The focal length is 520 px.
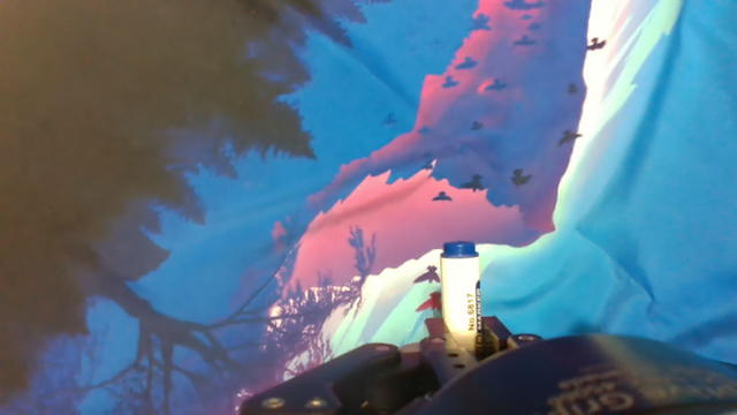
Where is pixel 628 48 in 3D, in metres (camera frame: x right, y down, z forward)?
(0.200, -0.128, 0.416)

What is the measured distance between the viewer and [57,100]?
0.368m

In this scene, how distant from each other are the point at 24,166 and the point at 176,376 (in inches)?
7.03

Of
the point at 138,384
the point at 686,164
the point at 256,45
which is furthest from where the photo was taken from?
the point at 686,164

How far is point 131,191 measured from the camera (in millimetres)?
367

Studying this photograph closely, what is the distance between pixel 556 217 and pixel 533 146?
0.185 feet

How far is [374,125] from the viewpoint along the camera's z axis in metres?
0.390

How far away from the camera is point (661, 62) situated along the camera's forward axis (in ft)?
1.368

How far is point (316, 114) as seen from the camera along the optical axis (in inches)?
15.23

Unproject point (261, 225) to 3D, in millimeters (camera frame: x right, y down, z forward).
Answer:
(-82, 11, 373)

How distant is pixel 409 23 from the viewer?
0.401 m

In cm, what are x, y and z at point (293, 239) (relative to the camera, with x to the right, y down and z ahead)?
(-6.0, 2.1, 37.4)

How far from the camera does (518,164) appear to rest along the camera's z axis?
1.305ft

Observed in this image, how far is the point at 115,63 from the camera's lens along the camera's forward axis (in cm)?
37.5

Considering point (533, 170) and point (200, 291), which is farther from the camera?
point (533, 170)

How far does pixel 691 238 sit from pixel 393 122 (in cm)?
24.9

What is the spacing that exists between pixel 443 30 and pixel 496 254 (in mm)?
176

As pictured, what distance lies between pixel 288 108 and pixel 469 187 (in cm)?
14.7

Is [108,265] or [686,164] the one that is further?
[686,164]

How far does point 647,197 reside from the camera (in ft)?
1.330

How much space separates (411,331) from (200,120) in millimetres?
215

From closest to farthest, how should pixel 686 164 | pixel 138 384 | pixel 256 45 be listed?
pixel 138 384
pixel 256 45
pixel 686 164
